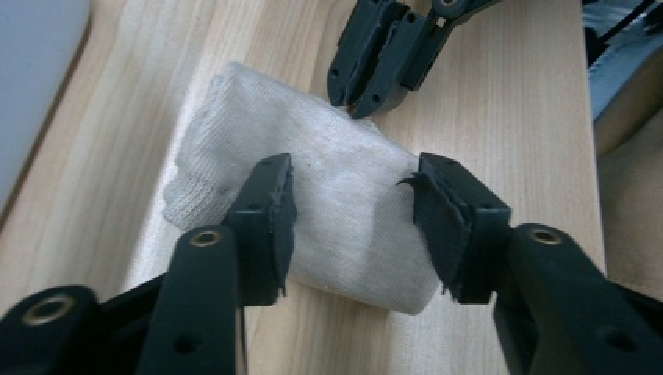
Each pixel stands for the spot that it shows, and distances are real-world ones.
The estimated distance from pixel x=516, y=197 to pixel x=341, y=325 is nine centimetres.
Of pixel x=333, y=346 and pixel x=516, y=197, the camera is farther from pixel x=516, y=197.
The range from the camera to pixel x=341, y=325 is twelve centimetres.
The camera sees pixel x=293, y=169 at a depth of ten centimetres.
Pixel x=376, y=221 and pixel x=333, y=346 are five centimetres apart.
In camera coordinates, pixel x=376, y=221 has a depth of ten centimetres.
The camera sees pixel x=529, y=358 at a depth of six centimetres.
